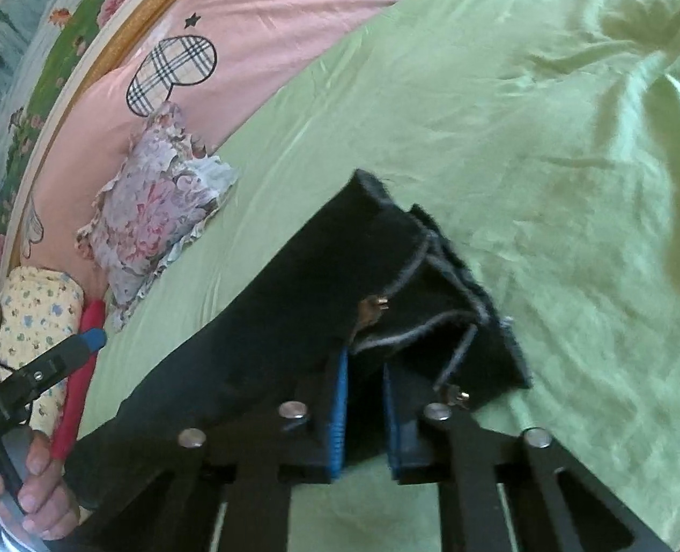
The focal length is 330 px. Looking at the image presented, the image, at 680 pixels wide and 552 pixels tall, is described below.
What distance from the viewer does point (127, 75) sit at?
50.9cm

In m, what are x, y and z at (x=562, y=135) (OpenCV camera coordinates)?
(0.118, -0.074, 0.135)

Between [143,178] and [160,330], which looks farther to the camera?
[143,178]

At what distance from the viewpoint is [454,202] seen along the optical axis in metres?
0.171

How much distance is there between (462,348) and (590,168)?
0.106 meters

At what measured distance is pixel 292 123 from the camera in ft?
1.621

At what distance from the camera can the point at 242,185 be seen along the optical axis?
19.84 inches

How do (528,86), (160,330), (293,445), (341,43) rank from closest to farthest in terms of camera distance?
(293,445), (528,86), (160,330), (341,43)

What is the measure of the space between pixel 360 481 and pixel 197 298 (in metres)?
0.367

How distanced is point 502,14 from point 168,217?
622 mm

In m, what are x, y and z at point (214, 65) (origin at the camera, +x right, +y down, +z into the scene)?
(-0.252, -0.405, 0.514)

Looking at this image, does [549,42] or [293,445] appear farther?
[549,42]

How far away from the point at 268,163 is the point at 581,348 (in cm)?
46.6

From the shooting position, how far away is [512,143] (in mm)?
161

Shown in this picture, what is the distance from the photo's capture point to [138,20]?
20.53 inches

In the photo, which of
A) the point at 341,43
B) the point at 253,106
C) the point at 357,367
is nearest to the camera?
the point at 357,367

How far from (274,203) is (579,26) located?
0.379 metres

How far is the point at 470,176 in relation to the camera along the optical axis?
17.4 cm

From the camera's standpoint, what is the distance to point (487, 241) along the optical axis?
0.143 metres

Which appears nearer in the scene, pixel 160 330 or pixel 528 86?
pixel 528 86

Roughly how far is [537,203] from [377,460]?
135 millimetres

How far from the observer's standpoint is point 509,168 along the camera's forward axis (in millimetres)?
154

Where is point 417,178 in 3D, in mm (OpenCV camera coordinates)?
(52, -66, 211)
